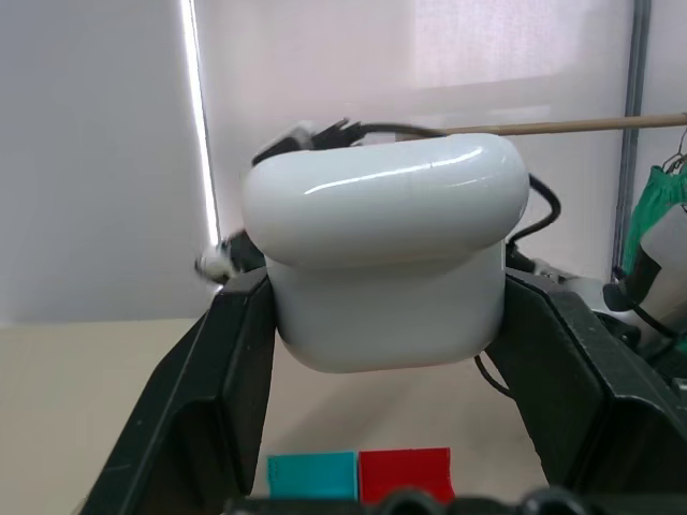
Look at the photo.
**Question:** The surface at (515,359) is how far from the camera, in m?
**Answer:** 0.085 m

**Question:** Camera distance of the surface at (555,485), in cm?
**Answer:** 7.0 cm

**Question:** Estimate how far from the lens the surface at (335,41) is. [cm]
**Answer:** 91.2 cm

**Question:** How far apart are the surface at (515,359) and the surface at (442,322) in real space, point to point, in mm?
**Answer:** 16 mm

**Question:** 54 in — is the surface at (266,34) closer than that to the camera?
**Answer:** yes

